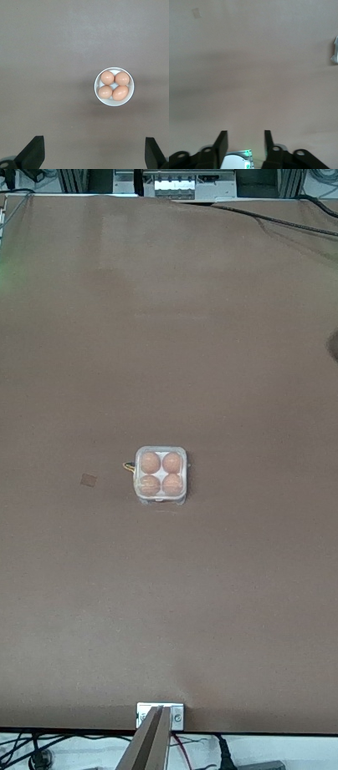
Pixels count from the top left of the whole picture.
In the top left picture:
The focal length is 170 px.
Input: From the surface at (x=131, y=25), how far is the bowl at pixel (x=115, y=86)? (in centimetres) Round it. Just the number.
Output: 20
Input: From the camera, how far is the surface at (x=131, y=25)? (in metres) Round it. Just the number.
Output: 0.51
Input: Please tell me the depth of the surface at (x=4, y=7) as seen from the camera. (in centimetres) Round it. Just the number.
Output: 56
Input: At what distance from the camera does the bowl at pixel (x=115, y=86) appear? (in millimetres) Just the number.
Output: 529
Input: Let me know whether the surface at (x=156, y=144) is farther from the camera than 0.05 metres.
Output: yes
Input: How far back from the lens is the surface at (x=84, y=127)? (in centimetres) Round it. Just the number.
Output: 60
